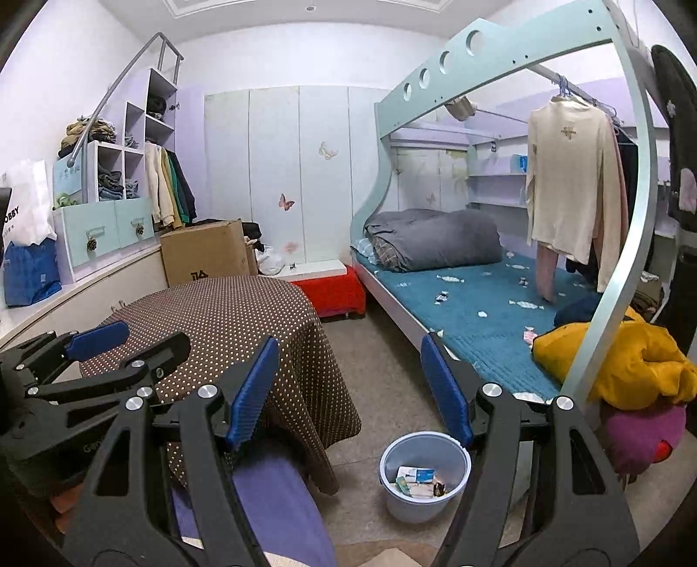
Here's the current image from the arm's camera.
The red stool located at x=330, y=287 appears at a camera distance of 1857 mm.
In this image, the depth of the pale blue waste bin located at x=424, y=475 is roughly 633 mm.
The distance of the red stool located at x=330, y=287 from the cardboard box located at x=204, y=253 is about 886 mm.
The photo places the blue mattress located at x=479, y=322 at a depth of 934 mm.
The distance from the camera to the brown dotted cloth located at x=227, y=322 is 479 mm.
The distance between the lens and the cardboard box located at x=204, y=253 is 1285 mm.
